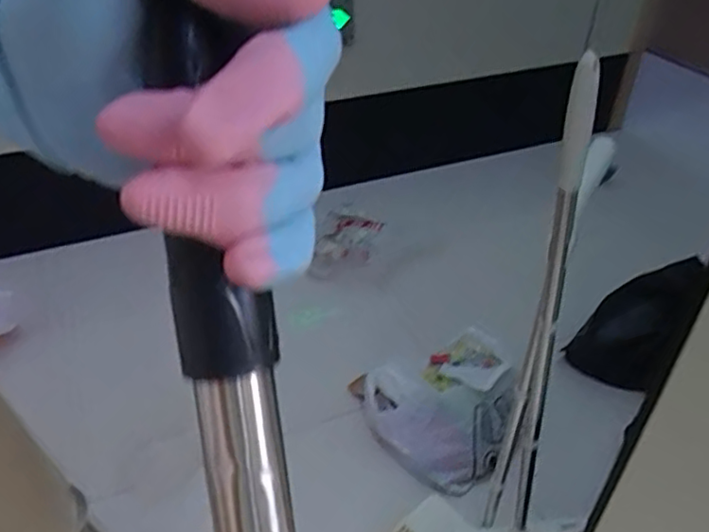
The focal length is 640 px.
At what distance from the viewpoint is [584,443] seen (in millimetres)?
1428

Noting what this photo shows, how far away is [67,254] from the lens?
1.56 m

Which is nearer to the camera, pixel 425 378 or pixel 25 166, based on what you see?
pixel 425 378

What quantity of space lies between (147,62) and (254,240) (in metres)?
0.06

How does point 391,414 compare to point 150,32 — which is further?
point 391,414

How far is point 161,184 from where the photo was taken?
16.4 centimetres

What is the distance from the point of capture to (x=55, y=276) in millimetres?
1521

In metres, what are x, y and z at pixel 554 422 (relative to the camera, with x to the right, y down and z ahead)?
(0.465, 0.365, 1.489)

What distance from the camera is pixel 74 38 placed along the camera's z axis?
0.18 metres

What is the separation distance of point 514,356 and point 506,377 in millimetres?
50

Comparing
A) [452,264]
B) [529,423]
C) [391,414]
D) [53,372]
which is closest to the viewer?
[529,423]

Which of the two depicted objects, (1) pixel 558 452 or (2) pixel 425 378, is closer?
(2) pixel 425 378

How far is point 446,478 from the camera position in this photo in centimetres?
122.6

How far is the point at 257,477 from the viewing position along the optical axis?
0.20 m

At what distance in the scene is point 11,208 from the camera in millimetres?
1564

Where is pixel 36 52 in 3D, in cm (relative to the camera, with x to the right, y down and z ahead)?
(-9.4, -6.3, 19.3)

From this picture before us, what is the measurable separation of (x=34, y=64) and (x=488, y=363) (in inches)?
46.89

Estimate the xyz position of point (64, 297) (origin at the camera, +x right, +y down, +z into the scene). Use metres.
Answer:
(-0.672, 0.074, 1.509)

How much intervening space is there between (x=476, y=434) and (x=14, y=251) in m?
1.15

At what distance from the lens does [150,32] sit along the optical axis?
180 millimetres

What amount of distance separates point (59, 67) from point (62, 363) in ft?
4.57

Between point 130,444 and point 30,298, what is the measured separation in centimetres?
41.2

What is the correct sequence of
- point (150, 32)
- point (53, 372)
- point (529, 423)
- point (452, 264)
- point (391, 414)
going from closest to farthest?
point (150, 32)
point (529, 423)
point (391, 414)
point (53, 372)
point (452, 264)
